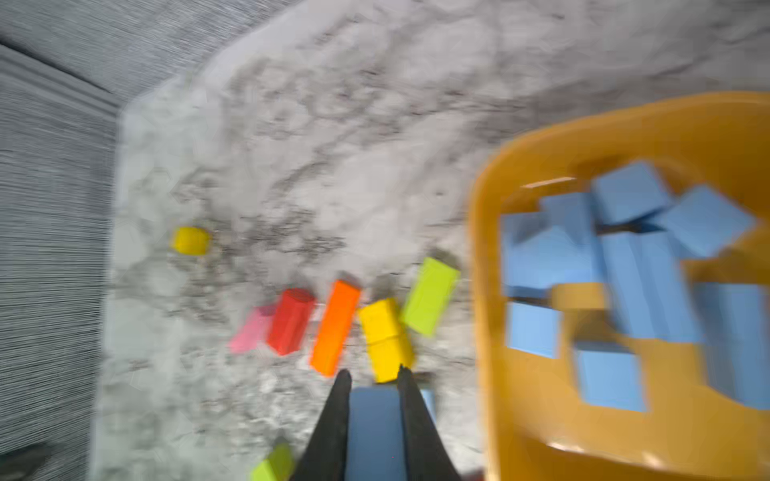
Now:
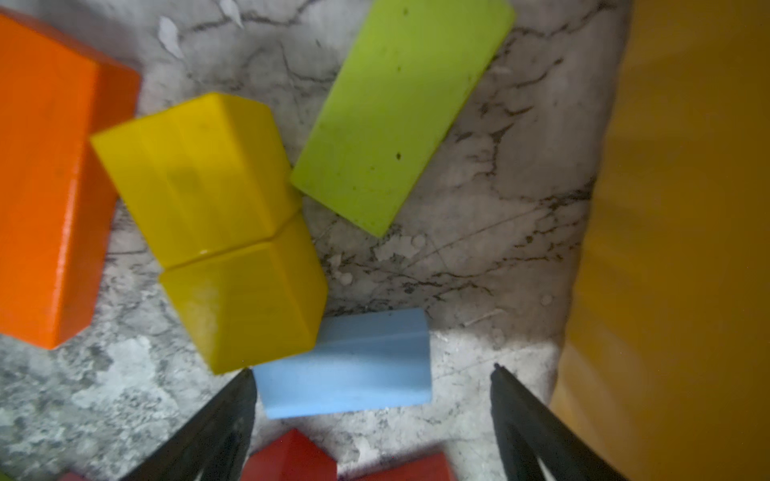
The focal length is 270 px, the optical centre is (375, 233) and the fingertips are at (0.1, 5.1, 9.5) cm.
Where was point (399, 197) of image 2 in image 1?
[435, 323]
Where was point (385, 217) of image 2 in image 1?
[428, 330]
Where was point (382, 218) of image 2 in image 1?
[427, 330]
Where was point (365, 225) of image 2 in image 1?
[422, 333]
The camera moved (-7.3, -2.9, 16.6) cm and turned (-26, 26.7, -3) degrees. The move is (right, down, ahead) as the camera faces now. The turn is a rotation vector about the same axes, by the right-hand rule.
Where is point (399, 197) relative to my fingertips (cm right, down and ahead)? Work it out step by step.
In image 1: (435, 323)
Lens distortion: small
Corrected for the turn = (435, 323) rotated by (26, -26.7, 3) degrees = (303, 195)
Shift in x = 303 - 399 = -96 px
Pixels from centre = 303 - 375 = -72 px
Depth = (focal length * move right - pixels from centre * move ahead) / shift = (270 * (-7.3) - (-72) * 16.6) / (-96) = (-1971 - (-1195.2)) / (-96) = -775.8 / (-96) = 8.1 cm
Right of the camera = (x - centre x) * depth / focal length = (399 - 375) * 8.1 / 270 = 0.7 cm
Down from the camera = (y - centre y) * depth / focal length = (197 - 233) * 8.1 / 270 = -1.1 cm
From the fingertips = (right, down, depth) - fingertips = (0.7, -1.1, 8.1) - (0.1, 5.1, 9.5) = (0.6, -6.2, -1.4) cm
Would the fingertips close on that exact spot? no
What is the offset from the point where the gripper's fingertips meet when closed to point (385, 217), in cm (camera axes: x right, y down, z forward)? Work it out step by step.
In image 1: (428, 330)
Lens distortion: small
Corrected for the turn = (428, 330) rotated by (26, -26.7, 3) degrees = (296, 201)
Shift in x = 296 - 385 = -89 px
Pixels from centre = 296 - 375 = -79 px
Depth = (focal length * move right - pixels from centre * move ahead) / shift = (270 * (-7.3) - (-79) * 16.6) / (-89) = (-1971 - (-1311.4)) / (-89) = -659.6 / (-89) = 7.4 cm
Right of the camera = (x - centre x) * depth / focal length = (385 - 375) * 7.4 / 270 = 0.3 cm
Down from the camera = (y - centre y) * depth / focal length = (217 - 233) * 7.4 / 270 = -0.4 cm
From the fingertips = (right, down, depth) - fingertips = (0.3, -0.4, 7.4) - (0.1, 5.1, 9.5) = (0.2, -5.5, -2.1) cm
Would the fingertips close on that exact spot? no
